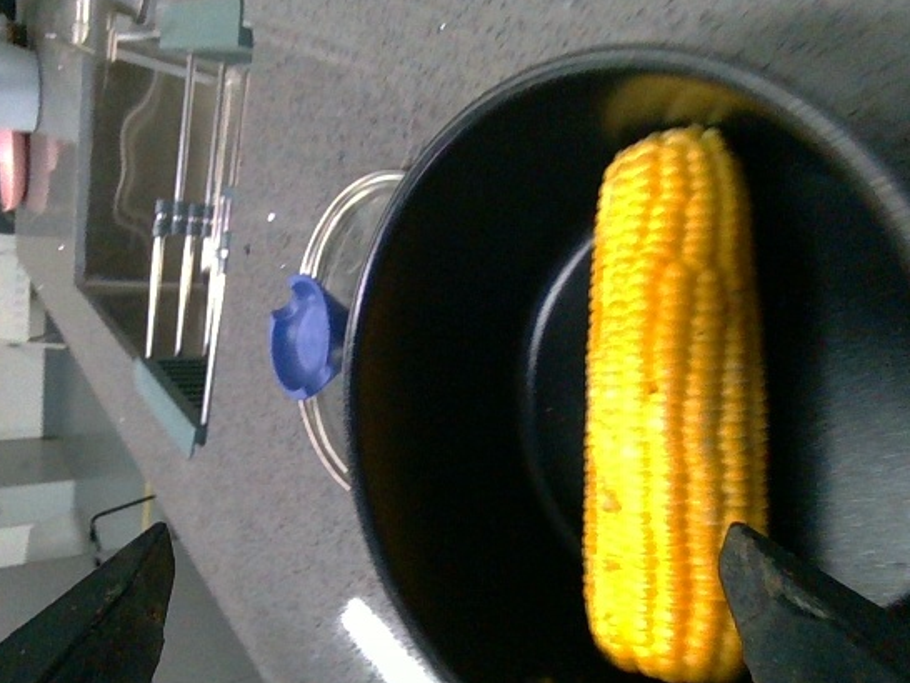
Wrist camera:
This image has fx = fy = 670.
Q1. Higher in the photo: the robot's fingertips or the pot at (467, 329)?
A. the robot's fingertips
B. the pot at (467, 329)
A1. B. the pot at (467, 329)

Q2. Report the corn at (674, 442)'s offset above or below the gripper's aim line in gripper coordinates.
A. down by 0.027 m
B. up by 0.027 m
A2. A. down by 0.027 m

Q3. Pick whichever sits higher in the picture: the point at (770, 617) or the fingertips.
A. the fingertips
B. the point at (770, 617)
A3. A. the fingertips

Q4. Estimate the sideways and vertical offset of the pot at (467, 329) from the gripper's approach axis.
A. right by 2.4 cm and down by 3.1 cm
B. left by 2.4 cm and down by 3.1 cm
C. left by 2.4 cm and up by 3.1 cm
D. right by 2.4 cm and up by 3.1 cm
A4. A. right by 2.4 cm and down by 3.1 cm

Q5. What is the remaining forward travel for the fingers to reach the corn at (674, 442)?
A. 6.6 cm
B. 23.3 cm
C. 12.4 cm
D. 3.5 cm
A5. A. 6.6 cm

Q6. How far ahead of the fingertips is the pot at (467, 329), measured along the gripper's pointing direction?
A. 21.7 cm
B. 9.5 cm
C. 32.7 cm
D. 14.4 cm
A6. D. 14.4 cm

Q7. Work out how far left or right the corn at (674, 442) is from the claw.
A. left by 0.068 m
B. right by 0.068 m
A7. B. right by 0.068 m

